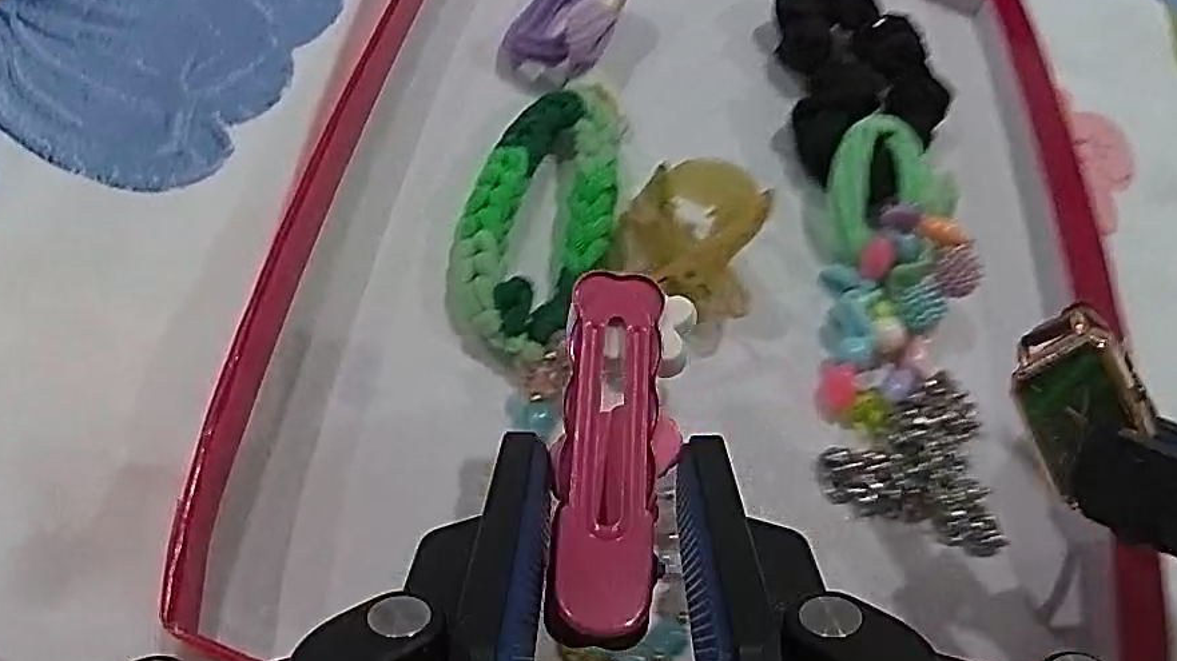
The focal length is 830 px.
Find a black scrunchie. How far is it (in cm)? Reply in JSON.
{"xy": [863, 70], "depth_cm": 24.0}
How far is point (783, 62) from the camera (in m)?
0.264
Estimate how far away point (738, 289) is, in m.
0.211
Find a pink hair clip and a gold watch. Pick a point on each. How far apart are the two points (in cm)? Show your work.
Pink hair clip: pixel (609, 444), depth ≈ 12.0 cm
Gold watch: pixel (1077, 377), depth ≈ 14.0 cm
Gap in the image plane ≈ 9.1 cm
Depth gap = 14.0 − 12.0 = 2.0 cm
Distance = √(gap in the image plane² + depth gap²) = √(9.1² + 2.0²) = 9.3 cm
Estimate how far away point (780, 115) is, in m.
0.254
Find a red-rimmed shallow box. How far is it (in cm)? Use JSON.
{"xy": [329, 163], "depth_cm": 17.9}
